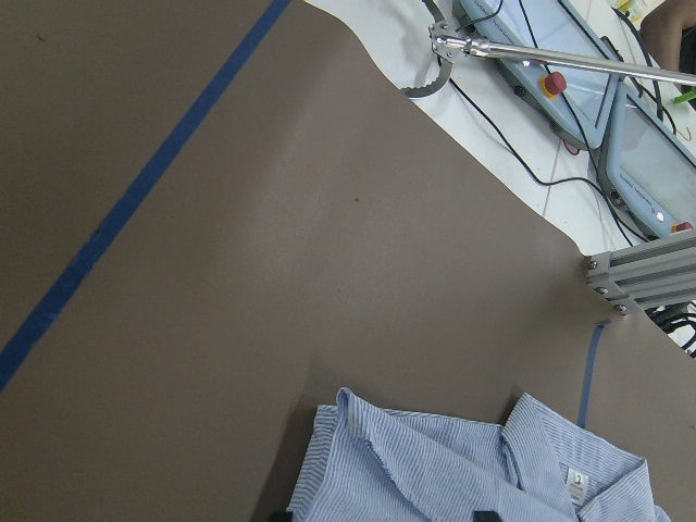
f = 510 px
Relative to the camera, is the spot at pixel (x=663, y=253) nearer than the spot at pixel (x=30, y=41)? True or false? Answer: false
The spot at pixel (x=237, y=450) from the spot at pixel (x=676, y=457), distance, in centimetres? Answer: 47 cm
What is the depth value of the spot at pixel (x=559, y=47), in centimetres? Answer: 72 cm
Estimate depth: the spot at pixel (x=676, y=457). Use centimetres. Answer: 51 cm
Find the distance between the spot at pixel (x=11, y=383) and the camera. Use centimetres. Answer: 23 cm
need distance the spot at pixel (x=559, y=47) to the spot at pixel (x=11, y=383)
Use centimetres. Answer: 77 cm
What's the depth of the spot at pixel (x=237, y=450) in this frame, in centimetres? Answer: 28 cm
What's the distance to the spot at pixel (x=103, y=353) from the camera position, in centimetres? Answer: 25 cm
